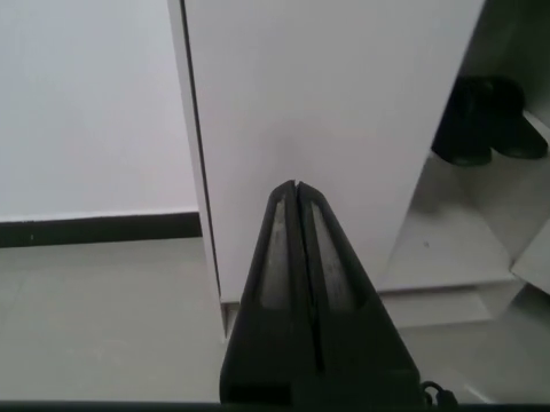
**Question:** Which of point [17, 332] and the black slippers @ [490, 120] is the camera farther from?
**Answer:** point [17, 332]

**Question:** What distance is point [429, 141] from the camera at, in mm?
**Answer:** 407 millimeters

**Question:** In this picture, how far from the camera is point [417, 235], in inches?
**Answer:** 27.6 inches

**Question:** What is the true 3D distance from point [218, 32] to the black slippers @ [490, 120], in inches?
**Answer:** 17.5 inches

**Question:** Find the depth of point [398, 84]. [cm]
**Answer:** 35.2 centimeters

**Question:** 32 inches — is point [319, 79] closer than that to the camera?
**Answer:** yes

